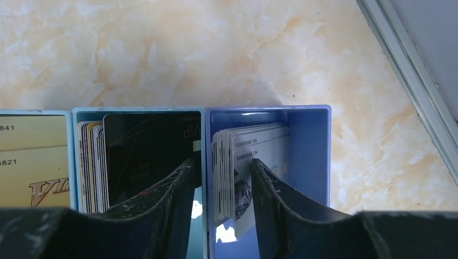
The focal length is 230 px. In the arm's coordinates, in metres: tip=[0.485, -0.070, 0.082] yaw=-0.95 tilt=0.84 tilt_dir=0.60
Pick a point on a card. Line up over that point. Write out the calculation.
Card: at (29, 132)
Spot straight below the gripper: (222, 163)
Offset right in the picture ≈ -0.123 m
Offset up in the picture ≈ 0.020 m
Picture right, in the arm's axes = (cos(yaw), sin(yaw)) = (cos(-0.95), sin(-0.95)) = (0.582, -0.813)
Picture up, in the arm's axes = (-sin(yaw), cos(yaw)) = (0.813, 0.582)
Move = offset right * picture right + offset up * picture up = -0.123 * (0.582, -0.813) + 0.020 * (0.813, 0.582) = (-0.055, 0.112) m
New position = tip + move = (0.485, -0.070) + (-0.055, 0.112) = (0.430, 0.042) m
Length of the move = sqrt((-0.055)^2 + 0.112^2) = 0.125 m
Lined up before moving (within 0.02 m)? 0.125 >= 0.02, so no
